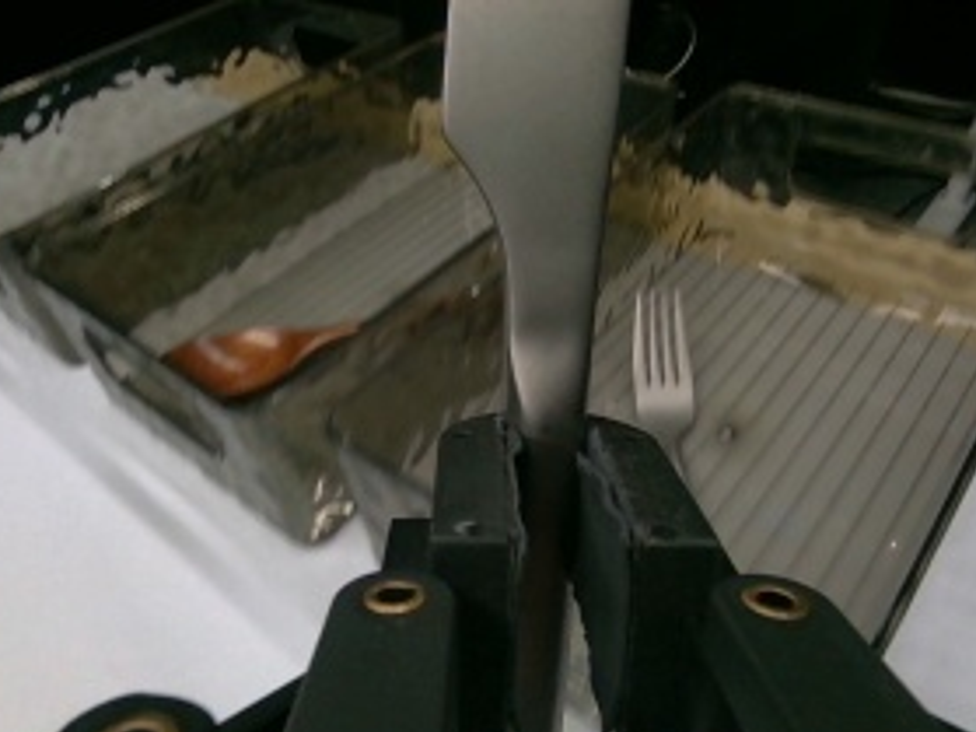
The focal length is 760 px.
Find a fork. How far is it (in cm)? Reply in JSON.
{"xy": [662, 373], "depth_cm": 31.7}
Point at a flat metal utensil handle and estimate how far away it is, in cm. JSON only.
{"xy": [536, 211], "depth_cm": 8.7}
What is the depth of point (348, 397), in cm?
24.1
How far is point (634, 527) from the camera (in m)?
0.074
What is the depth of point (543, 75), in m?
0.081
